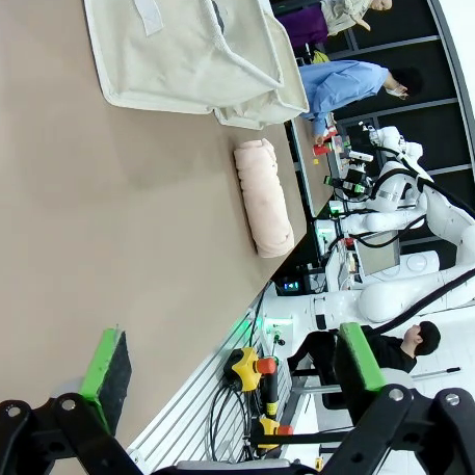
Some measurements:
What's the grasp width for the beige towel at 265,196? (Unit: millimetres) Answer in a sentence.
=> To grasp the beige towel at 265,196, the gripper must open about 76 mm.
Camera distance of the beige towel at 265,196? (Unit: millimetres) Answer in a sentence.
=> Seen from the camera, the beige towel at 265,196 lies at a depth of 663 mm.
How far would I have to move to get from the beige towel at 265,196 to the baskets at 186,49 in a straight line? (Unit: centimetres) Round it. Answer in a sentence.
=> The straight-line distance between the beige towel at 265,196 and the baskets at 186,49 is 37 cm.
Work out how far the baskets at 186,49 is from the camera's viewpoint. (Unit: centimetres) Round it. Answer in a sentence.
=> The distance between the lens and the baskets at 186,49 is 33 cm.
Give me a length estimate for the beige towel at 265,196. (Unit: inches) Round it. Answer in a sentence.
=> The object referred to as the beige towel at 265,196 is roughly 8 in long.
